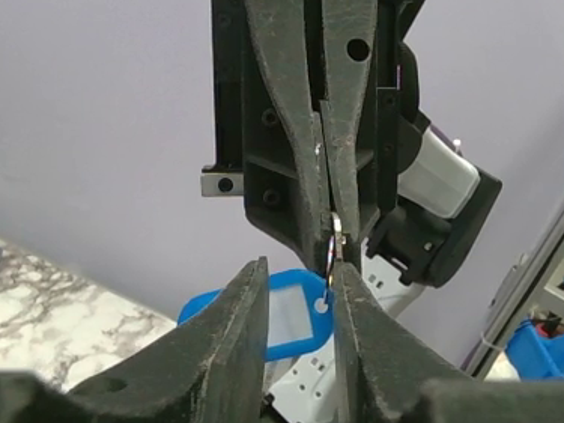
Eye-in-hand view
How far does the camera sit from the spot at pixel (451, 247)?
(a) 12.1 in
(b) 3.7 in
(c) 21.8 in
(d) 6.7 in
c
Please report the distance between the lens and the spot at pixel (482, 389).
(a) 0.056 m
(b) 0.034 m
b
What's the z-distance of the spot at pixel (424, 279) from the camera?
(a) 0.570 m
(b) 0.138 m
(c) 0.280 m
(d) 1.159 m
a
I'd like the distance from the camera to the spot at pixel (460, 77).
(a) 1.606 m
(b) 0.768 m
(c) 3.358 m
b
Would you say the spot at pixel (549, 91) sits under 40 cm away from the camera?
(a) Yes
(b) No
b
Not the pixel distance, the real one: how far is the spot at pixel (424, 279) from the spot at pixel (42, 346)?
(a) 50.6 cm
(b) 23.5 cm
a
